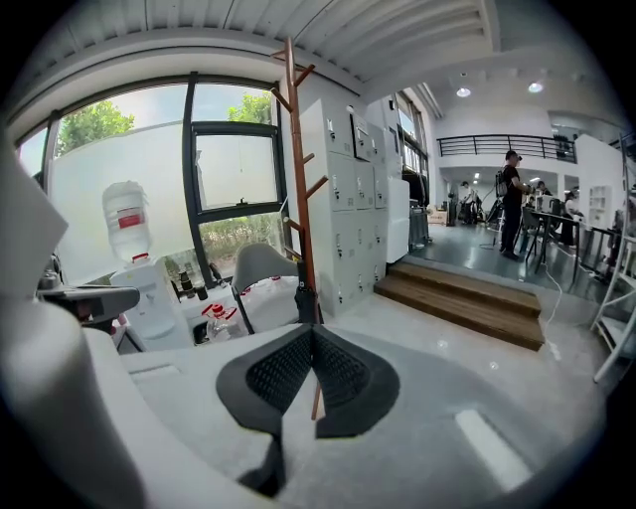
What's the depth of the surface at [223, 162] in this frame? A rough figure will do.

1.1 m

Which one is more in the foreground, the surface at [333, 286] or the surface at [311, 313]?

The surface at [311, 313]

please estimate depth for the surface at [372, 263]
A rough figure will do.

1.5 m

